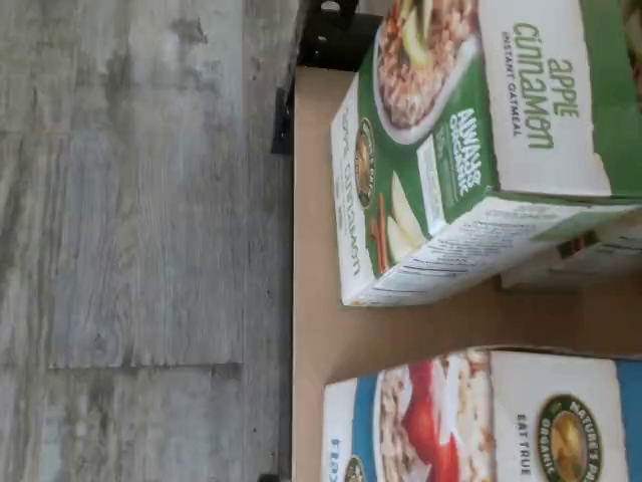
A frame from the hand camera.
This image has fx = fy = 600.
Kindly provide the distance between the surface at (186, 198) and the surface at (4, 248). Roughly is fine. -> It comes to 131 mm.
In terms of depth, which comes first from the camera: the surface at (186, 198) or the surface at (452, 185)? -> The surface at (452, 185) is nearer the lens.
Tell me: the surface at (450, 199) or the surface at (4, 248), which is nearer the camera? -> the surface at (450, 199)
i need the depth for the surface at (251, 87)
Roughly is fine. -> 506 mm from the camera.
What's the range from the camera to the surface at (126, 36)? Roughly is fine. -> I'd estimate 499 mm.
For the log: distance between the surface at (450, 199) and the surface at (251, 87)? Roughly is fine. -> 327 mm or so.
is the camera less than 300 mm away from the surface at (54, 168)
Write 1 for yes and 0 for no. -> 0
